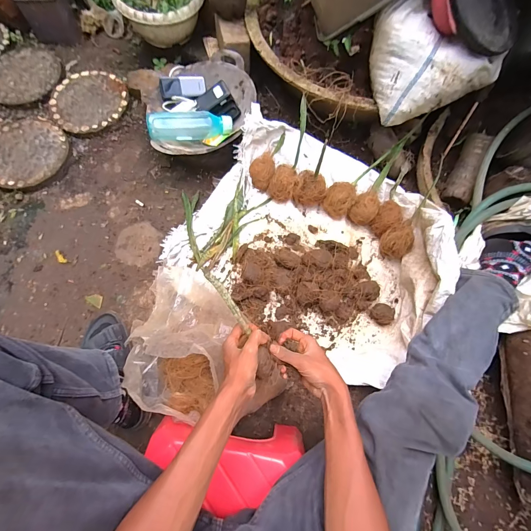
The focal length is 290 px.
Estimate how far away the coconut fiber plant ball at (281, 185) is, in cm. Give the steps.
Opposite edges: (288, 165), (276, 202)
Real size ≈ 11.3 cm
Size in pixels = √((288 - 276)² + (202 - 165)²) = 39 px
Distance = focal length · real size / size in pixels = 290 · 11.3 / 39 = 84.0 cm
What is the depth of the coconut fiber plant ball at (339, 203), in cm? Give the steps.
Opposite edges: (348, 182), (329, 216)
Real size ≈ 11.3 cm
Size in pixels = √((348 - 329)² + (216 - 182)²) = 39 px
Distance = focal length · real size / size in pixels = 290 · 11.3 / 39 = 84.0 cm
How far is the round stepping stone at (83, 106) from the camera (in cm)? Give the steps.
Opposite edges: (48, 102), (128, 102)
Real size ≈ 26.2 cm
Size in pixels = 128 - 48 = 80 px
Distance = focal length · real size / size in pixels = 290 · 26.2 / 80 = 95.0 cm
